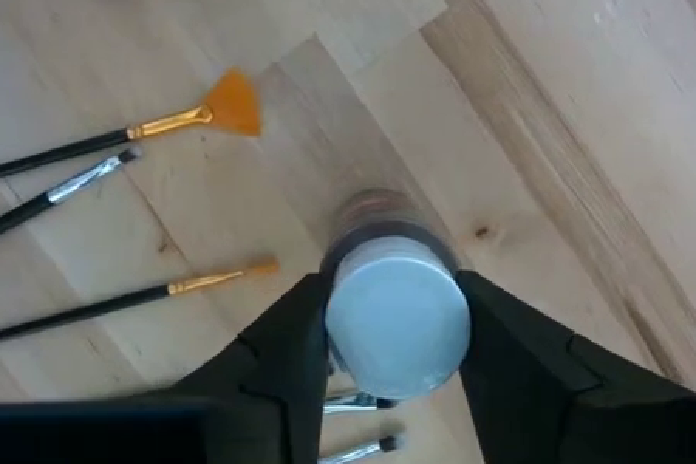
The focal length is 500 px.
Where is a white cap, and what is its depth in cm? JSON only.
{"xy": [398, 308], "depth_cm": 8.8}
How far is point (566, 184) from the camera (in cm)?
18.3
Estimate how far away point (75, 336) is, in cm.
19.9
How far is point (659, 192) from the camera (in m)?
0.182
